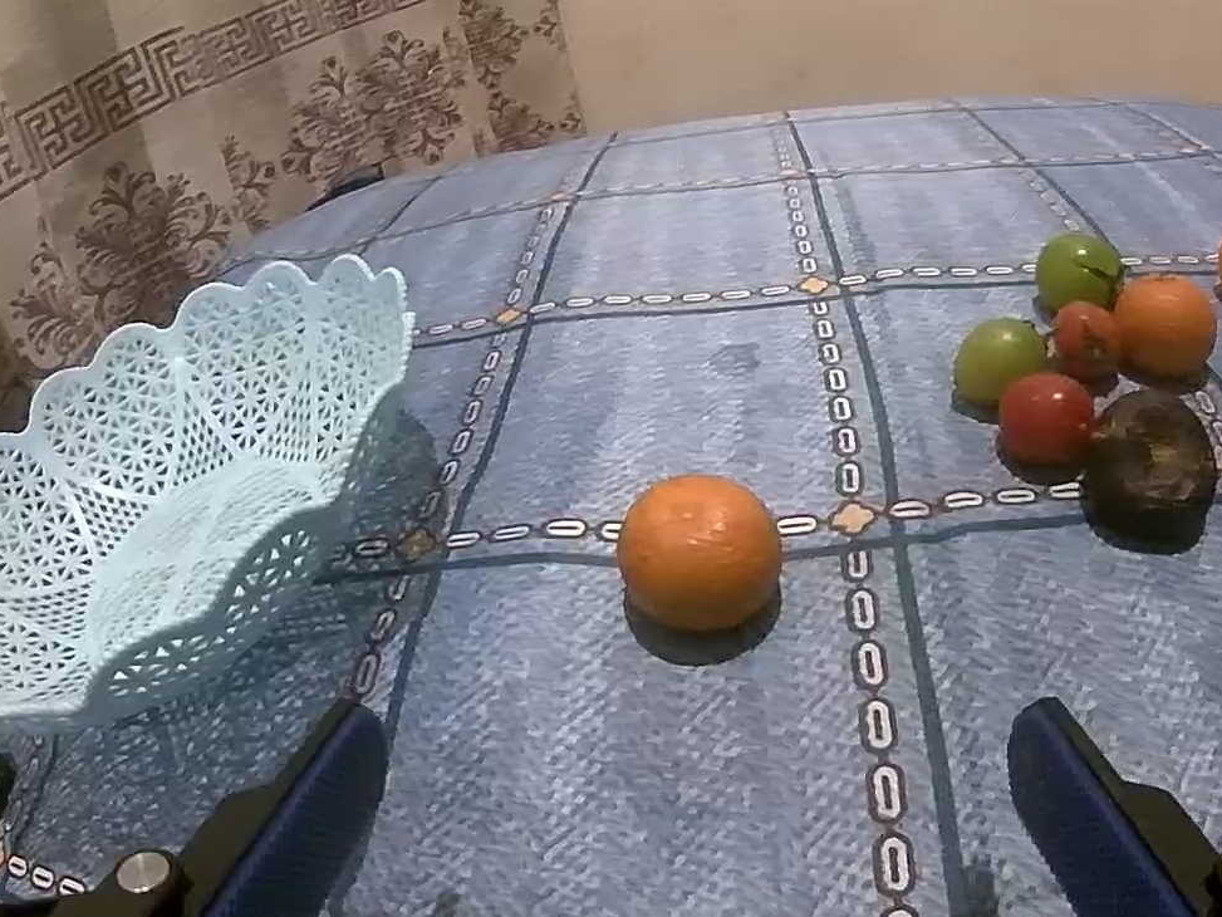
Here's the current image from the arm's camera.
[request] If the camera had to face away from the pale blue lattice plastic basket at 114,549, which way would it rotate, right or left?
[reply] Right.
[request] Which horizontal direction in the camera image points from the orange at 700,544 toward the green fruit at 1000,351: left or right?
[reply] Right.
[request] If the orange at 700,544 were turned to face the green fruit at 1000,351, would it be facing to the right or left in the photo?
[reply] Right.
[request] Plotting raw top-origin pixel (x, y) centers on a standard y-up chart, which point sits nearer the chart's top, the orange at 700,544 or the green fruit at 1000,351?
[reply] The orange.
